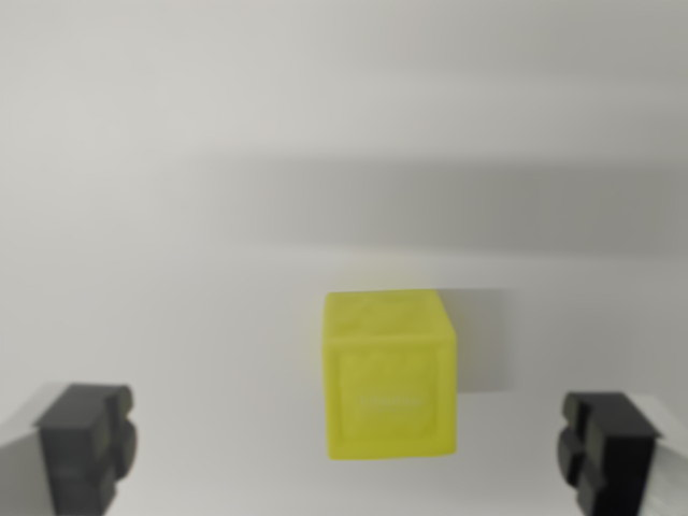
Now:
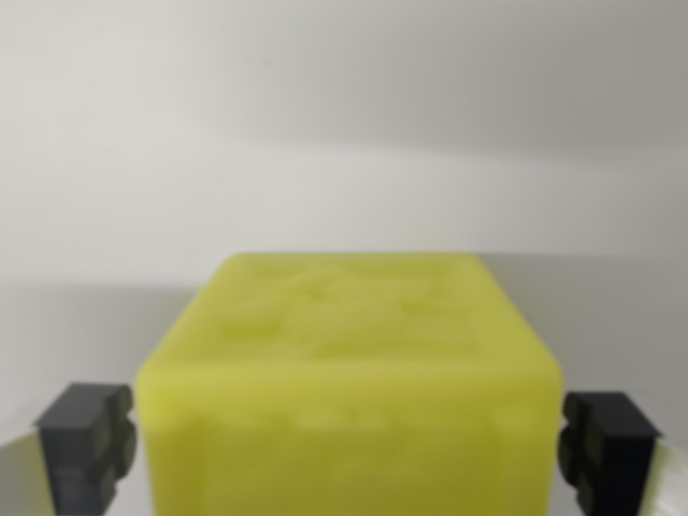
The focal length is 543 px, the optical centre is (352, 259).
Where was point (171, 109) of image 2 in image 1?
[305, 233]
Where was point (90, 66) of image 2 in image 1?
[272, 217]
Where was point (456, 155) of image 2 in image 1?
[427, 248]
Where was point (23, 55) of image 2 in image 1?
[243, 214]
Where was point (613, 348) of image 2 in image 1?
[501, 329]
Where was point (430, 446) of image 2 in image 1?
[418, 362]
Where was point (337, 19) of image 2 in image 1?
[375, 197]
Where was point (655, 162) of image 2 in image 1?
[511, 249]
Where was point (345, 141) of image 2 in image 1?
[379, 244]
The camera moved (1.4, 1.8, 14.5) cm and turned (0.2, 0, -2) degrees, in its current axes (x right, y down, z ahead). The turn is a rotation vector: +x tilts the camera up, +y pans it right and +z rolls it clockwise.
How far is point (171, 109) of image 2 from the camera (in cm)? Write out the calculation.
Match in image 1: (305, 233)
Lens distortion: small
Without the rotation = (305, 233) rotated by (-0.2, 0, 2) degrees = (306, 233)
Disparity in x = 306 − 171 = 135 px
Pixels from centre = 306 − 352 = -46 px
Depth = (focal length × move right − pixels from centre × move ahead) ÷ disparity = (543 × 1.4 − (-46) × 14.5) ÷ 135 = (760.2 − (-667)) ÷ 135 = 1427.2 ÷ 135 = 10.6 cm
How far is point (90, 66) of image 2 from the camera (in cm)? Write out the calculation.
Match in image 1: (272, 217)
Lens distortion: small
Without the rotation = (272, 217) rotated by (-0.2, 0, 2) degrees = (274, 216)
Disparity in x = 274 − 90 = 184 px
Pixels from centre = 274 − 352 = -78 px
Depth = (focal length × move right − pixels from centre × move ahead) ÷ disparity = (543 × 1.4 − (-78) × 14.5) ÷ 184 = (760.2 − (-1131)) ÷ 184 = 1891.2 ÷ 184 = 10.3 cm
